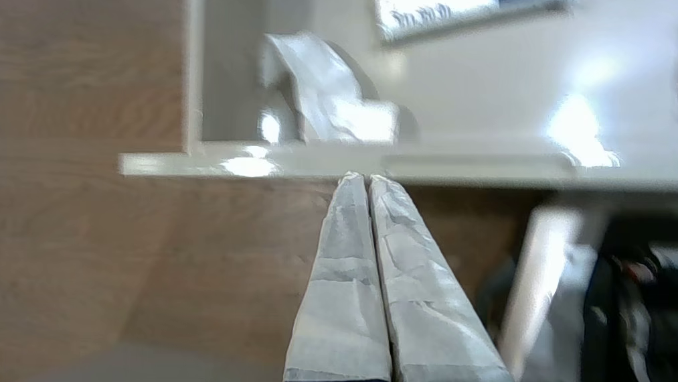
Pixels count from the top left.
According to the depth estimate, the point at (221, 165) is 0.39 meters from the camera.
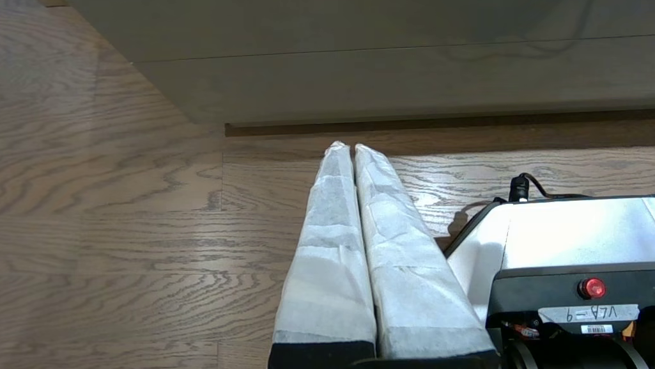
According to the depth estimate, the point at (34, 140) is 0.89 meters from the camera.
